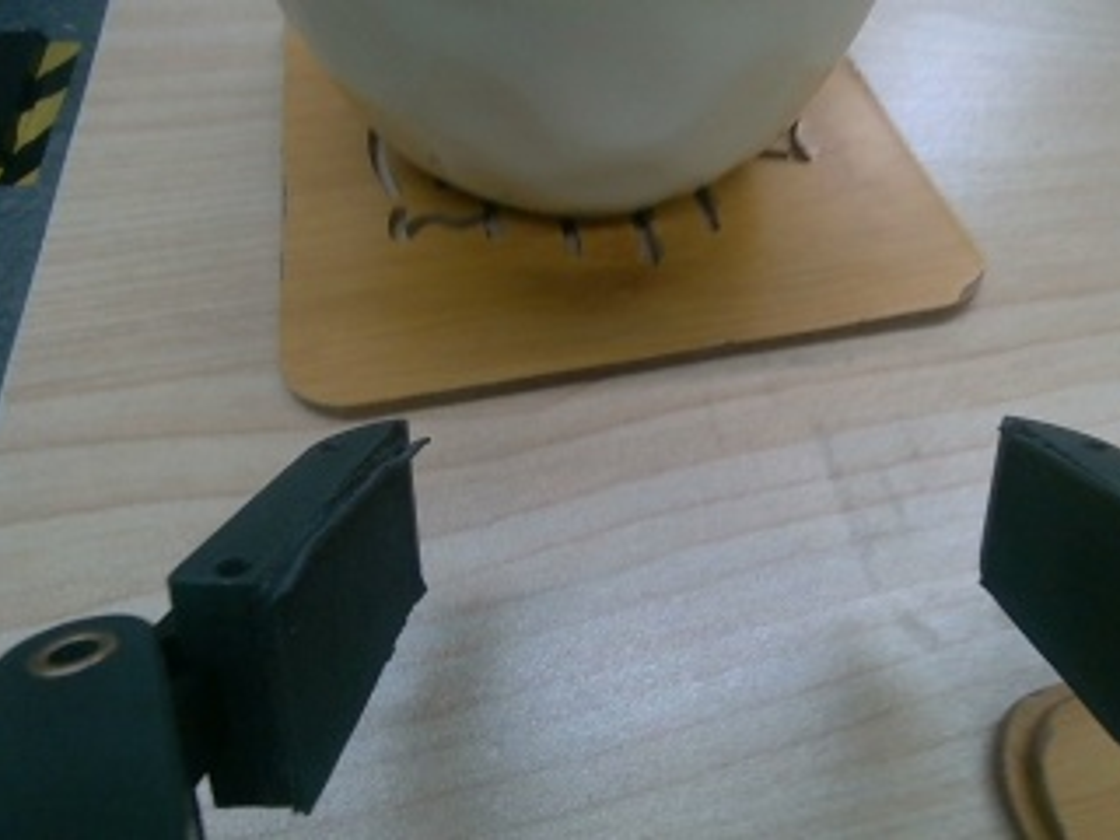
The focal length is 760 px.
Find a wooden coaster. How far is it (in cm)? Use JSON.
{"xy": [456, 299], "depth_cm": 15.0}
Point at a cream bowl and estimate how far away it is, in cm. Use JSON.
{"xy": [579, 106], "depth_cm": 11.5}
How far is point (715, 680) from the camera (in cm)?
11.6
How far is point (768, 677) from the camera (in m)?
0.117
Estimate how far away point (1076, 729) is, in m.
0.108
